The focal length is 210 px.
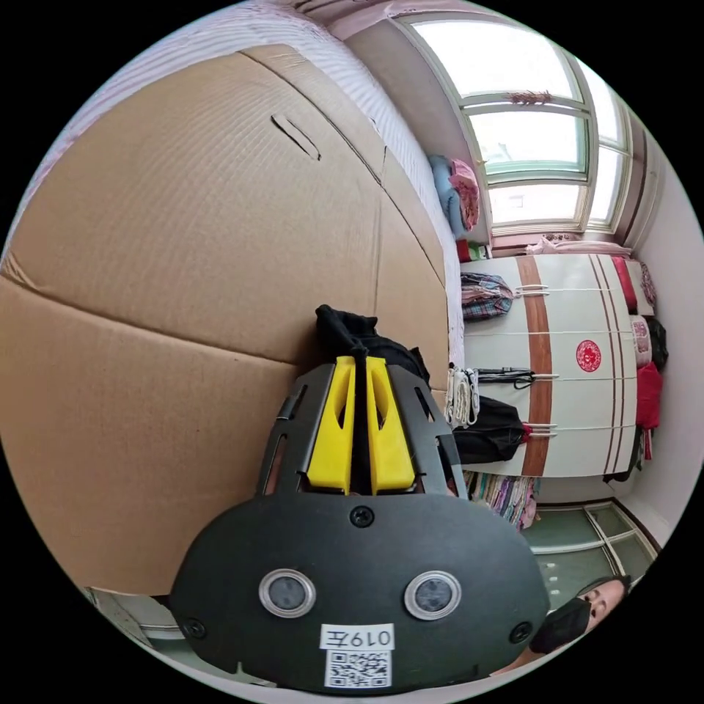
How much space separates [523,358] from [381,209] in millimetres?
4534

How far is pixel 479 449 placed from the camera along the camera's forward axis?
3484 mm

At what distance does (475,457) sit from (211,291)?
467.6 centimetres

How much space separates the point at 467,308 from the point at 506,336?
1.103 m

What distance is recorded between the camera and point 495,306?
12.557 feet

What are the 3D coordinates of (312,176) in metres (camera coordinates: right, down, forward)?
(-0.129, -0.548, 0.463)

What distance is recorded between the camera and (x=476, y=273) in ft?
13.618

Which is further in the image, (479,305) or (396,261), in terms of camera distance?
(479,305)

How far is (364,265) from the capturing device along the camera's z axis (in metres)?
0.693

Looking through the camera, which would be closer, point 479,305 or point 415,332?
point 415,332

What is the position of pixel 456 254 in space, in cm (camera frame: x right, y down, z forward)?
(183.5, -191.0, 320.3)

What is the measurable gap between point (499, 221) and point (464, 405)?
527.9cm

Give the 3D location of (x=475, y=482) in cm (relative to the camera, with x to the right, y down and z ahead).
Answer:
(274.5, 277.5, 374.6)

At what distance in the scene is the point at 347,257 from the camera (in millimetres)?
609

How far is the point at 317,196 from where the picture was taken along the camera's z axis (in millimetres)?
491

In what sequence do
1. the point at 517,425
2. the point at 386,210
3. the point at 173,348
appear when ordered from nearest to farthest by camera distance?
the point at 173,348, the point at 386,210, the point at 517,425

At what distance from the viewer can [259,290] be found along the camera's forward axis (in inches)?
14.48

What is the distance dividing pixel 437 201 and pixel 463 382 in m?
2.487

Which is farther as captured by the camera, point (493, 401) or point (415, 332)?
point (493, 401)

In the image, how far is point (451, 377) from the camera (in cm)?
201.7

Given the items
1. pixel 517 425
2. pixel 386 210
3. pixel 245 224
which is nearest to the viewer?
pixel 245 224

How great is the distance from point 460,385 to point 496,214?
5021 mm

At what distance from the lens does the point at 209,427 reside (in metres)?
0.280
